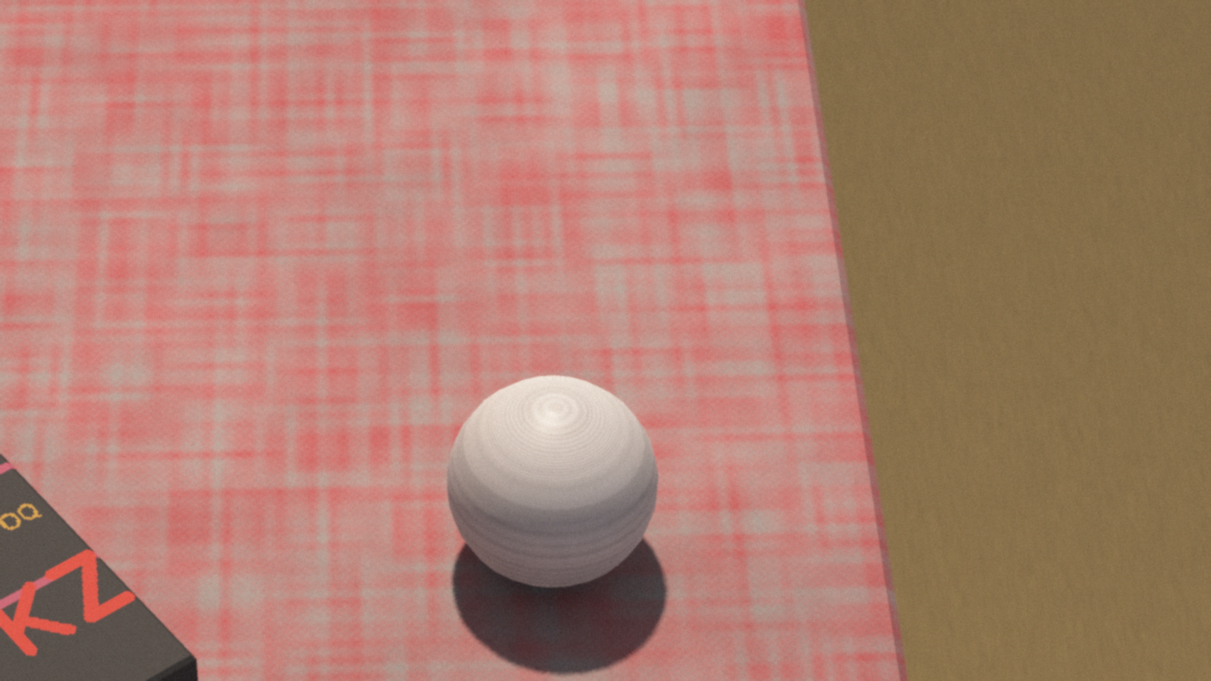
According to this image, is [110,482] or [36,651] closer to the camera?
[36,651]

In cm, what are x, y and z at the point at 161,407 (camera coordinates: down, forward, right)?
(1.4, 78.6, -9.5)

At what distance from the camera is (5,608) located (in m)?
0.637

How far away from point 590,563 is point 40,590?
133 mm

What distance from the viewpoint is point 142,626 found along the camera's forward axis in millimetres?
635

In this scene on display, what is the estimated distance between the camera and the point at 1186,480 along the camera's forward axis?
1.642 meters

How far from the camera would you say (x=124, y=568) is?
0.753 m

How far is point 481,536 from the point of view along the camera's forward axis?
2.404ft

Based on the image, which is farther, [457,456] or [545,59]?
[545,59]

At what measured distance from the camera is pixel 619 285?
817 millimetres

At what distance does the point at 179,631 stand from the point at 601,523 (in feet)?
0.292

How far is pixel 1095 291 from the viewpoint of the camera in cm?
172.7

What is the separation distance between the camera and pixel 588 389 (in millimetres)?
737

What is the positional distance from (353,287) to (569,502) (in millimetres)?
111

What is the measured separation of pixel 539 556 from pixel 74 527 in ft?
0.334

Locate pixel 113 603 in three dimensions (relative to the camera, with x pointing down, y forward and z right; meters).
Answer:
(0.046, 0.639, -0.086)

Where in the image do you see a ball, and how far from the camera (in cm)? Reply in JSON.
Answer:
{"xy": [552, 481], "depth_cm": 72.3}

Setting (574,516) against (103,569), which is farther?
(574,516)
